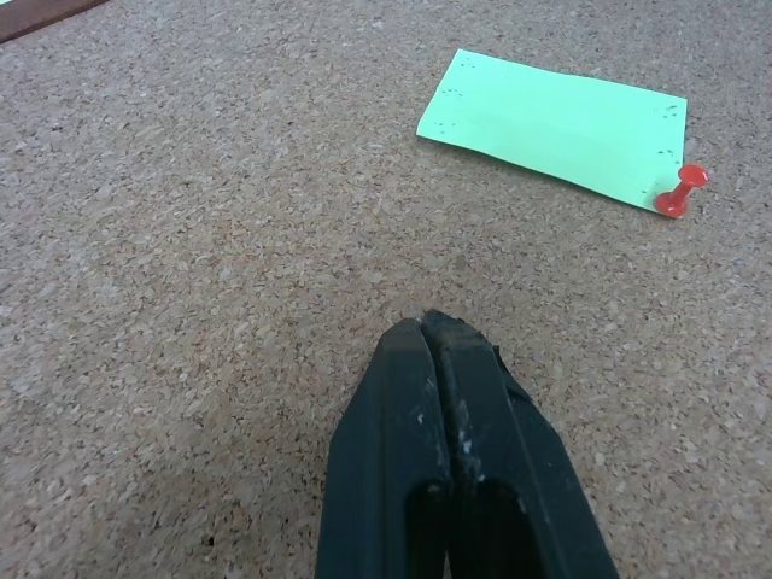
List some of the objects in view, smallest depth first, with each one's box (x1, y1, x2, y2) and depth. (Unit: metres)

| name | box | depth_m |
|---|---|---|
| red push pin | [655, 164, 708, 218] | 0.127 |
| green paper note | [417, 49, 686, 211] | 0.143 |

